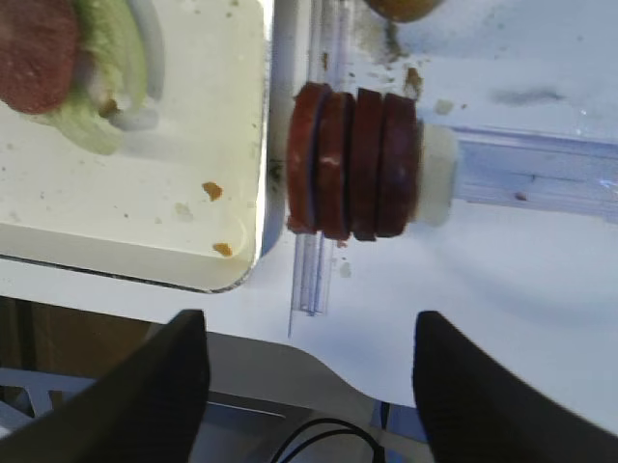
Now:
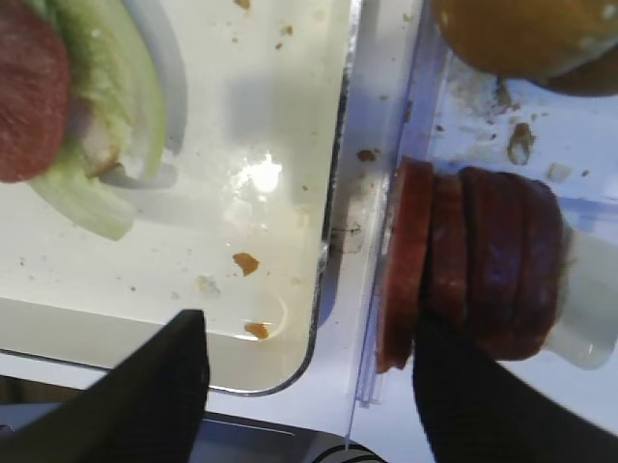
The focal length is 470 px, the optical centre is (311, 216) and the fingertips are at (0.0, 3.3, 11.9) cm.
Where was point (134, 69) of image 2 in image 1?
[123, 29]
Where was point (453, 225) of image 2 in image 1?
[333, 116]
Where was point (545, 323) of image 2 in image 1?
[407, 194]
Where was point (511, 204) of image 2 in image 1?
[377, 104]
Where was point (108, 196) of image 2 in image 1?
[104, 124]
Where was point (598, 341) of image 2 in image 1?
[440, 202]
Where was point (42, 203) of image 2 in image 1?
[58, 135]
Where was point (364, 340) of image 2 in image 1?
[304, 258]
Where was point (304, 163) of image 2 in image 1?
[252, 105]
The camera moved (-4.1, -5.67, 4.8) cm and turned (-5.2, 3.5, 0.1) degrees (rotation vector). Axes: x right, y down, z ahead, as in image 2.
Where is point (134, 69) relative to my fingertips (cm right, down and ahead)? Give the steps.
Same point in image 1: (123, 29)
Lens distortion: small
Without the rotation = (123, 29) rotated by (5.2, -3.5, -0.1) degrees = (79, -28)
Shift in y = -28 − 69 = -97 px
Pixels from centre = -28 − 216 = -244 px
Depth = (focal length × move down − pixels from centre × move ahead) / shift = (470 × (-5.67) − (-244) × 4.8) / (-97) = (-2664.9 − (-1171.2)) / (-97) = -1493.7 / (-97) = 15.4 cm
Right of the camera = (x − centre x) × depth / focal length = (134 − 311) × 15.4 / 470 = -5.8 cm
Down from the camera = (y − centre y) × depth / focal length = (69 − 216) × 15.4 / 470 = -4.8 cm
Offset = (right, down, depth) − fingertips = (-5.8, -4.8, 15.4) − (0.0, 3.3, 11.9) = (-5.8, -8.1, 3.5) cm
Would the fingertips close on that exact spot? no
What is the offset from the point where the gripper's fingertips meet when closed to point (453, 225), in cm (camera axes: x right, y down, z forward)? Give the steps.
Same point in image 1: (333, 116)
Lens distortion: small
Without the rotation = (333, 116) rotated by (5.2, -3.5, -0.1) degrees = (304, 71)
Shift in y = 71 − 225 = -154 px
Pixels from centre = 71 − 216 = -145 px
Depth = (focal length × move down − pixels from centre × move ahead) / shift = (470 × (-5.67) − (-145) × 4.8) / (-154) = (-2664.9 − (-696)) / (-154) = -1968.9 / (-154) = 12.8 cm
Right of the camera = (x − centre x) × depth / focal length = (453 − 311) × 12.8 / 470 = 3.9 cm
Down from the camera = (y − centre y) × depth / focal length = (225 − 216) × 12.8 / 470 = 0.2 cm
Offset = (right, down, depth) − fingertips = (3.9, 0.2, 12.8) − (0.0, 3.3, 11.9) = (3.9, -3.1, 0.9) cm
Would the fingertips close on that exact spot? no
